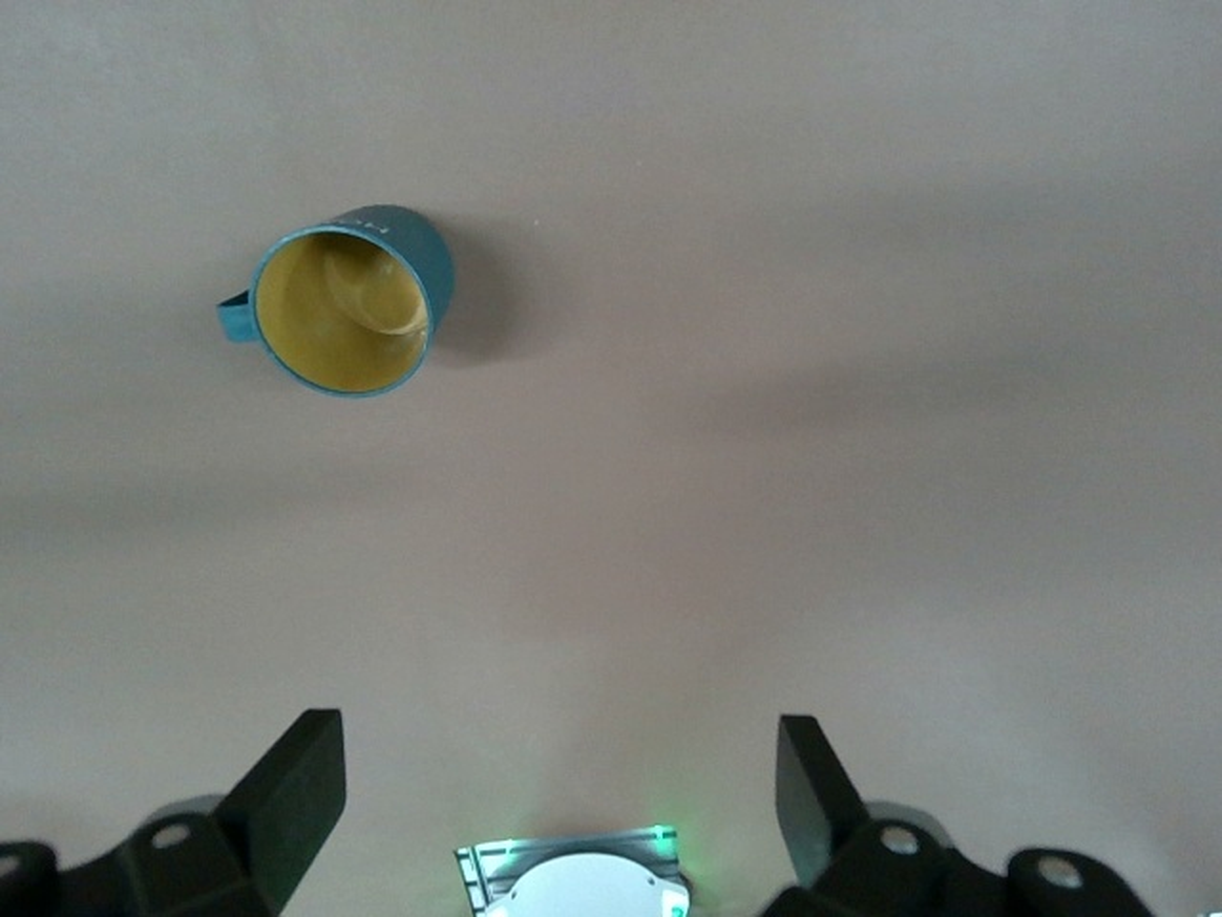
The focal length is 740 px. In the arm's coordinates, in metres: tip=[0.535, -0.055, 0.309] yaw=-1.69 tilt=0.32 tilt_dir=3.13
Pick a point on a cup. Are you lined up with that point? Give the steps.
Cup: at (346, 304)
Spot straight below the gripper: (573, 345)
Error right in the image ~ -0.131 m
Error up in the image ~ 0.028 m
Image right, in the arm's axes = (cos(yaw), sin(yaw)) = (cos(-1.69), sin(-1.69)) = (-0.119, -0.993)
Image up, in the arm's axes = (-sin(yaw), cos(yaw)) = (0.993, -0.119)
Move = error right * image right + error up * image up = -0.131 * (-0.119, -0.993) + 0.028 * (0.993, -0.119) = (0.043, 0.127) m
Goal = tip + move = (0.535, -0.055) + (0.043, 0.127) = (0.578, 0.072) m
Length of the move = sqrt(0.043**2 + 0.127**2) = 0.134 m
Lined up (within 0.02 m)? 0.134 >= 0.02, so no
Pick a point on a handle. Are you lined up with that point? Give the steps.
Handle: at (235, 314)
Spot straight below the gripper: (573, 345)
Error right in the image ~ -0.159 m
Error up in the image ~ 0.041 m
Image right, in the arm's axes = (cos(yaw), sin(yaw)) = (cos(-1.69), sin(-1.69)) = (-0.119, -0.993)
Image up, in the arm's axes = (-sin(yaw), cos(yaw)) = (0.993, -0.119)
Move = error right * image right + error up * image up = -0.159 * (-0.119, -0.993) + 0.041 * (0.993, -0.119) = (0.060, 0.153) m
Goal = tip + move = (0.535, -0.055) + (0.060, 0.153) = (0.595, 0.098) m
Length of the move = sqrt(0.060**2 + 0.153**2) = 0.164 m
Lined up (within 0.02 m)? 0.164 >= 0.02, so no
